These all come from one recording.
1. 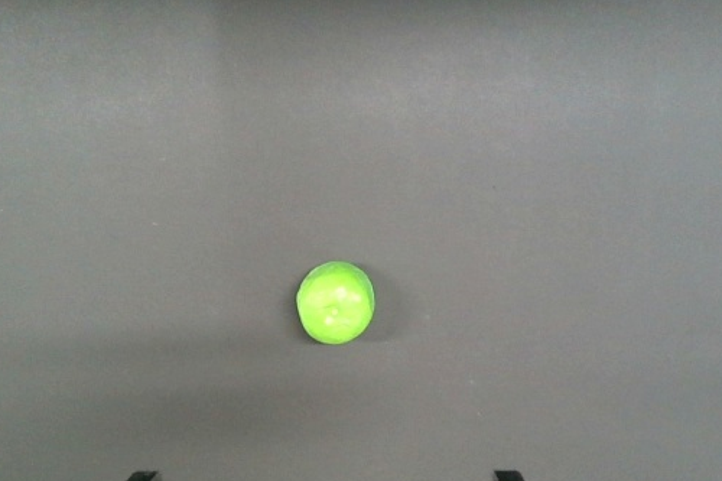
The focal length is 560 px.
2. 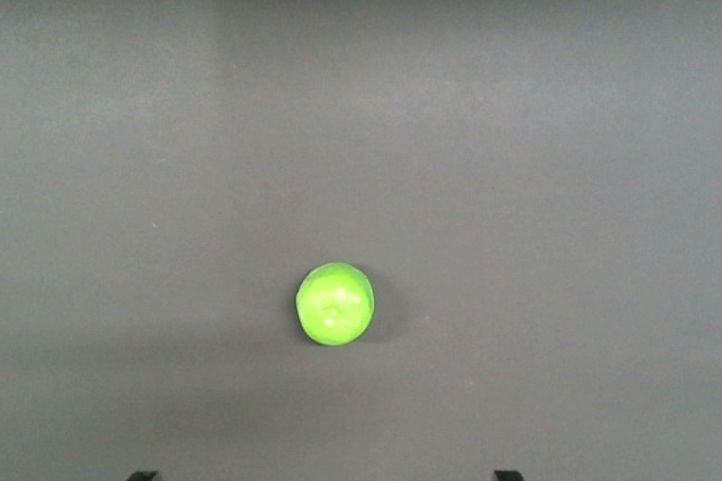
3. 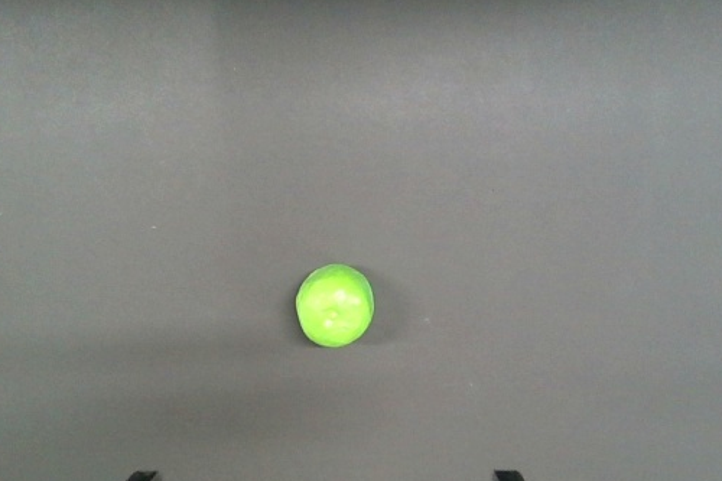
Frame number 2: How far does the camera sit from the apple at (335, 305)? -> 20.2 in.
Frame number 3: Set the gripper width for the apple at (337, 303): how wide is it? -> 2.9 in.
